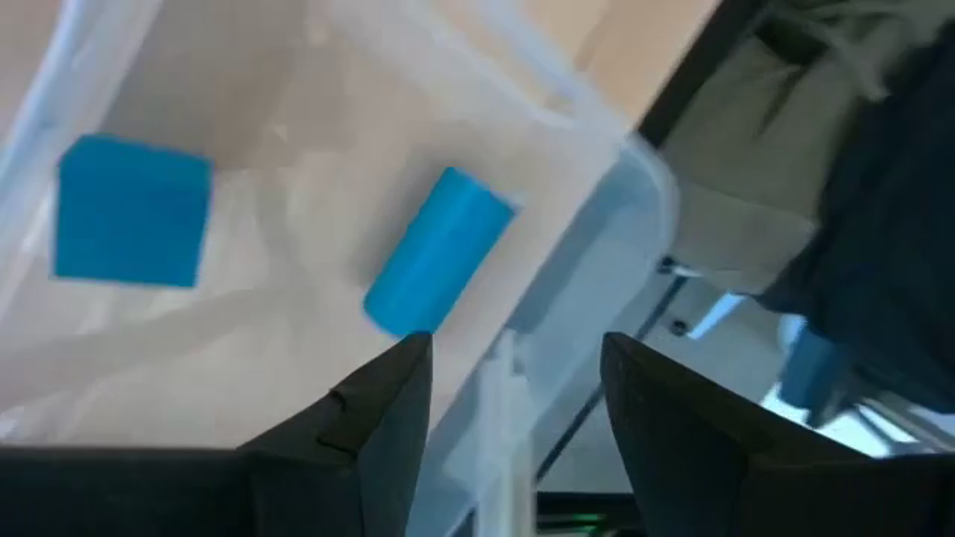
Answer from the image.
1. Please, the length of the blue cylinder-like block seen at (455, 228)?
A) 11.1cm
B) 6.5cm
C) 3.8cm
B)
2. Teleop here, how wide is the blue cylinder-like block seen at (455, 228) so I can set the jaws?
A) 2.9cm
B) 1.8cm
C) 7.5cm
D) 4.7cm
A)
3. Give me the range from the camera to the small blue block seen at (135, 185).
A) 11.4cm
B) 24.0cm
A)
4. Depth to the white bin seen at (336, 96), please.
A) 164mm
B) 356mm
A)
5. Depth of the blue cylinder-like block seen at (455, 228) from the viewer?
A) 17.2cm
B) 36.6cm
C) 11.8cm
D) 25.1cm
A)
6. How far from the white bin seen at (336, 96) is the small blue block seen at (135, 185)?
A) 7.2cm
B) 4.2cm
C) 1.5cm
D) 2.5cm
A)
